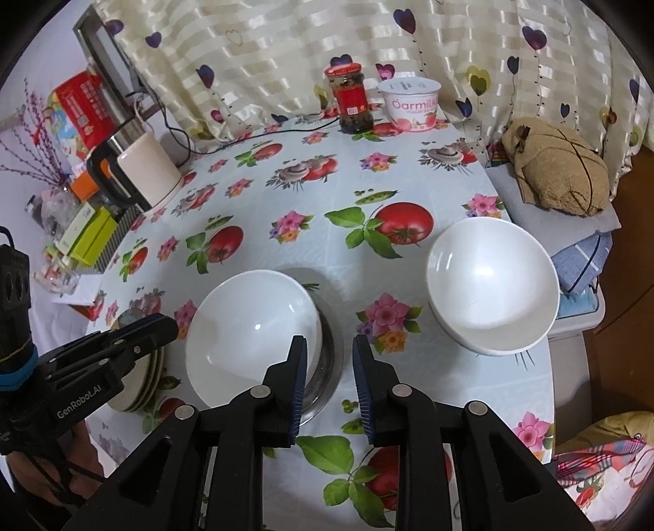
[request] Between the surface at (440, 109) and the surface at (407, 373), which is nearer the lens? Answer in a sentence.
[reply] It's the surface at (407, 373).
[request] Is the surface at (412, 324) in front of the surface at (266, 182), as seen from the camera? (yes/no)
[reply] yes
[request] Depth check: which is nearer the camera, the surface at (146, 212) or the surface at (197, 325)? Answer in a sentence.
[reply] The surface at (197, 325) is in front.
[request] For this image, is the surface at (427, 215) less than 5 inches away from the camera? (yes/no)
[reply] no
[request] How far from the surface at (412, 324) is the surface at (197, 325) in inches? Tell me briefly.
[reply] Around 6.9 inches.
